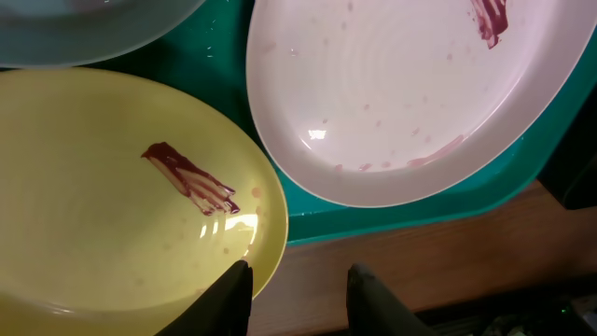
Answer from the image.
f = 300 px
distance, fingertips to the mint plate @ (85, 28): 12.5 centimetres
